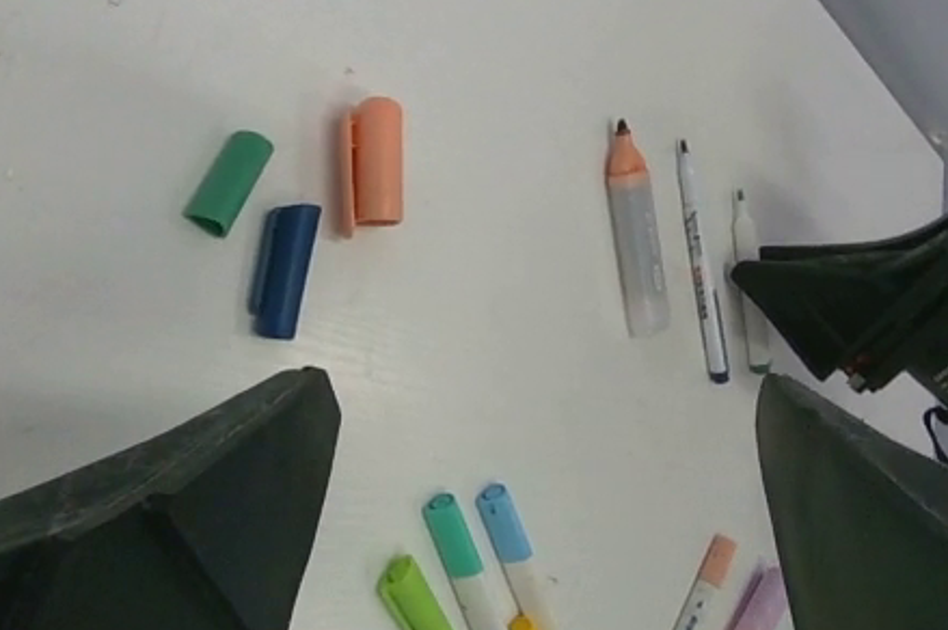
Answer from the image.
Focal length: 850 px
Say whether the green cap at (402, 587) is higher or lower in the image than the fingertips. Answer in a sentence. The green cap at (402, 587) is lower in the image.
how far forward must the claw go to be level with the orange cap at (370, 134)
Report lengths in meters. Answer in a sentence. Looking down the gripper's axis, the fingertips are behind the orange cap at (370, 134) by 0.123 meters.
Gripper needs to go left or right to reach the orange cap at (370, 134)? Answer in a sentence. Relative to the gripper, the orange cap at (370, 134) is on the left.
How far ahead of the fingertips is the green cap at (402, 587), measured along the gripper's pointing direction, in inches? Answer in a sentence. The along-axis distance from the fingertips to the green cap at (402, 587) works out to 0.7 inches.
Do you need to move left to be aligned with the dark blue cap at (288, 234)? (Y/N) Y
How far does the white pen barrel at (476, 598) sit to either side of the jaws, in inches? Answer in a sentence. Centering the tool tip on the white pen barrel at (476, 598) calls for a sideways translation of 1.2 inches to the left.
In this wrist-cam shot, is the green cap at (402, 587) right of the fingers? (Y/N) N
